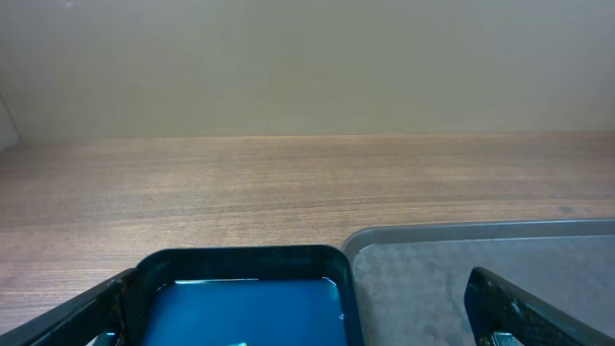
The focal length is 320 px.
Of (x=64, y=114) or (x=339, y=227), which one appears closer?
(x=339, y=227)

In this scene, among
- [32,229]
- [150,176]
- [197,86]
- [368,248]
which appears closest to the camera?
[368,248]

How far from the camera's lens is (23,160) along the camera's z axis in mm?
538

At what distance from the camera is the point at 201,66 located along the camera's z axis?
0.547 meters

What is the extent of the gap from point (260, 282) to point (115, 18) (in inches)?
18.80

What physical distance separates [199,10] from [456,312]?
20.96 inches

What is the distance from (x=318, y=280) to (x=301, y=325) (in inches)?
1.91

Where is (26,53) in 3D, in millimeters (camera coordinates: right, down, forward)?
(-465, -197, 522)

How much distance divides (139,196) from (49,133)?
1.049ft

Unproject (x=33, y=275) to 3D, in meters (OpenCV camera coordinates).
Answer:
(-0.276, 0.103, 0.319)

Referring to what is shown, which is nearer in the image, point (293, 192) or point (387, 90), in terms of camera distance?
point (293, 192)

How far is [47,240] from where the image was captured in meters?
0.366

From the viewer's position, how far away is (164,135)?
612 mm

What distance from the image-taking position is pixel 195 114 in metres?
0.593

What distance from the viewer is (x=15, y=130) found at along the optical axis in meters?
0.591

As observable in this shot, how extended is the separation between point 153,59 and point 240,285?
0.429 metres

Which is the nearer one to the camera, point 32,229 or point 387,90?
point 32,229

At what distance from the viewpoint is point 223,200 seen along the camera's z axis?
43.2cm

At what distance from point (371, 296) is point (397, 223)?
0.119m

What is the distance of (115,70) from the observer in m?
0.543

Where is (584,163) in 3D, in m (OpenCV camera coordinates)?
(0.451, -0.016, 0.515)

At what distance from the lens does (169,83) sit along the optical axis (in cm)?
56.0

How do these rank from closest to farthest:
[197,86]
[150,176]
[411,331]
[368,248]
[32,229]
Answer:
[411,331] < [368,248] < [32,229] < [150,176] < [197,86]
